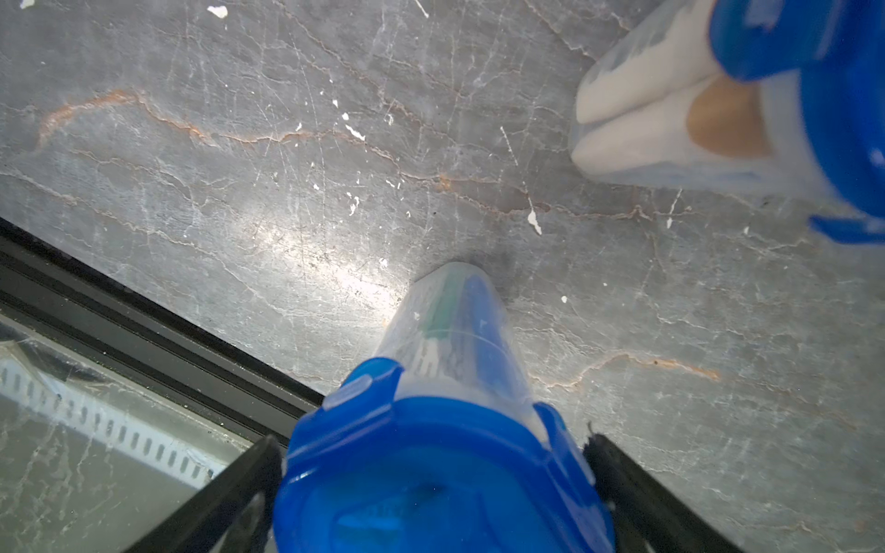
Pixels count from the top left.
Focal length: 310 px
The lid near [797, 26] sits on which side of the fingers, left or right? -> right
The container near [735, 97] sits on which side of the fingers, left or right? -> right
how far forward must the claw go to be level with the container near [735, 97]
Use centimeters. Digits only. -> 1.7
